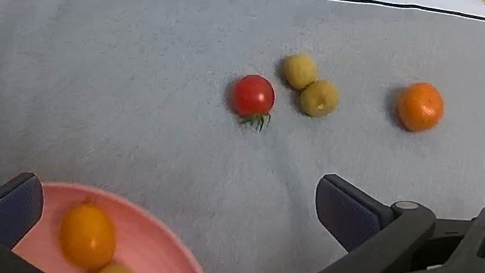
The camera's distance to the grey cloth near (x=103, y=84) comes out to 318 mm.
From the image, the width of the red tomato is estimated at 31 mm.
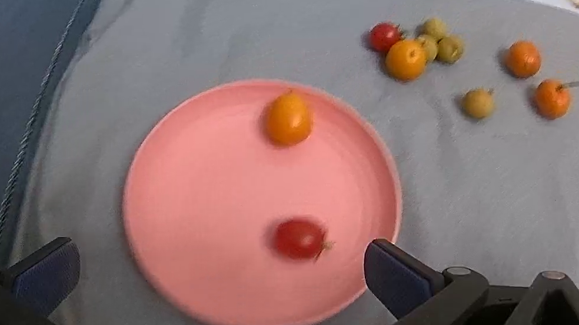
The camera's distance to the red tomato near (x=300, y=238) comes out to 283 mm.
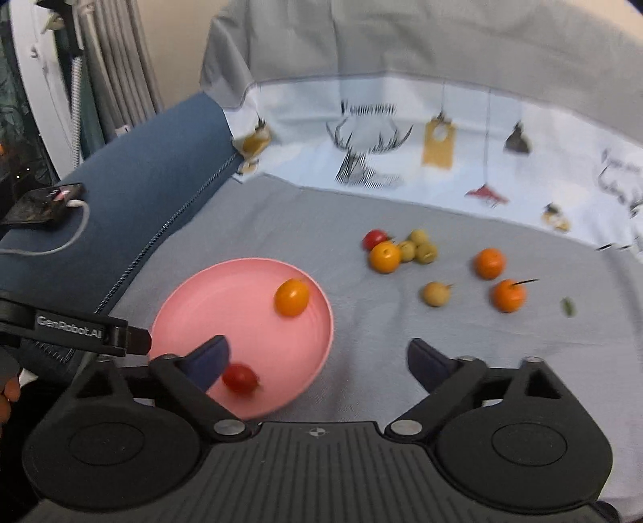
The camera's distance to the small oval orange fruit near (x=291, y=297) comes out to 311 mm.
